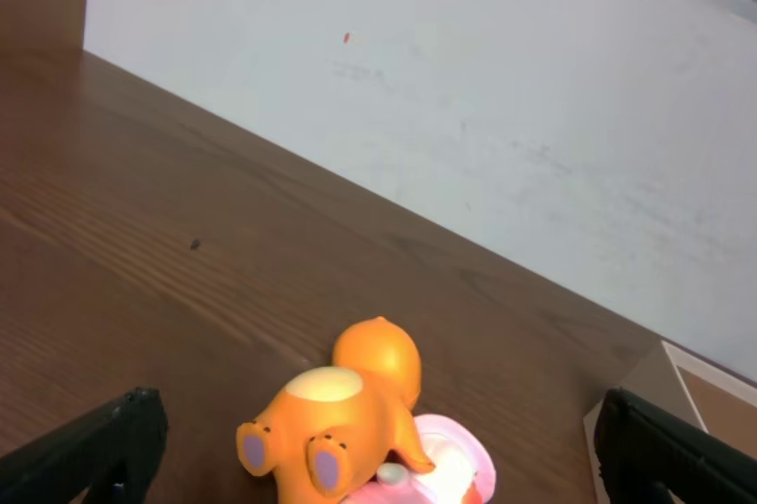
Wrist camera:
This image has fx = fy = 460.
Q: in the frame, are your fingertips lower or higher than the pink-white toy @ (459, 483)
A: Higher.
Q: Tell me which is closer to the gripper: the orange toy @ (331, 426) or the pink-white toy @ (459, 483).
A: The orange toy.
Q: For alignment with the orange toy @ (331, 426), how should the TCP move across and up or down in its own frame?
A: Left: 1.9 cm / down: 9.4 cm.
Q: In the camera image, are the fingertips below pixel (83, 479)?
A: No.
